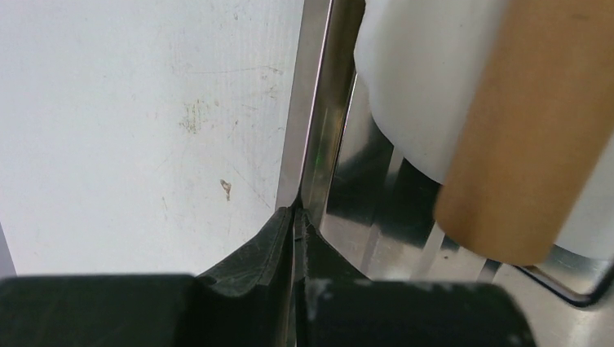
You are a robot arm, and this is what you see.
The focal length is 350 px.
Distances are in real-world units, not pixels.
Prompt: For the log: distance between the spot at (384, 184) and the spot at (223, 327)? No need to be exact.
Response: About 10 centimeters

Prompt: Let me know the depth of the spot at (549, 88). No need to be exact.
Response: About 7 centimeters

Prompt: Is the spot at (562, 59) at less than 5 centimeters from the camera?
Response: No

